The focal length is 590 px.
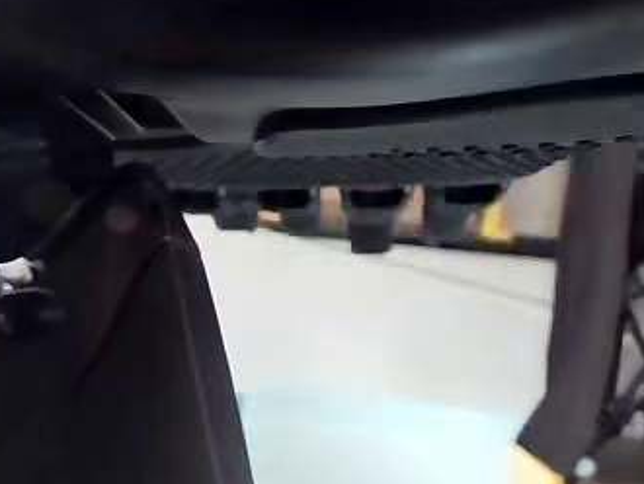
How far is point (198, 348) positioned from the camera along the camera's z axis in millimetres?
73

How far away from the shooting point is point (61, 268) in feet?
0.181

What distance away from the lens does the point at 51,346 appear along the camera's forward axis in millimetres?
54

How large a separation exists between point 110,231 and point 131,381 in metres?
0.016

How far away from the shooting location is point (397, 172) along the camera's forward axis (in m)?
0.084

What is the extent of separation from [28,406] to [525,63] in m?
0.056

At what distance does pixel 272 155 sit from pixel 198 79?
0.075ft

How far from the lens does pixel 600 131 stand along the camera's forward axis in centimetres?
7.1

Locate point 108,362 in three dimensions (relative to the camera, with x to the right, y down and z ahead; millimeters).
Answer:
(-22, 13, 59)

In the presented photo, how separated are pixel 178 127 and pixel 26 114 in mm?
17

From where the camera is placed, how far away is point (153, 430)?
0.211 feet

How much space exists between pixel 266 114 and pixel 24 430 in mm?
40

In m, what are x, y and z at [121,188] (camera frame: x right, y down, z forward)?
(-0.022, -0.006, 0.064)

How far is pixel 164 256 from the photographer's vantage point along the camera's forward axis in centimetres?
6.7

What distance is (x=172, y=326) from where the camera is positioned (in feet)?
0.222

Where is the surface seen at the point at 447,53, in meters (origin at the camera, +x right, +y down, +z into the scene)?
(0.011, -0.016, 0.054)

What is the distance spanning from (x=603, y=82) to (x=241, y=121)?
3.7cm

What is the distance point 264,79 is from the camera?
0.055 m
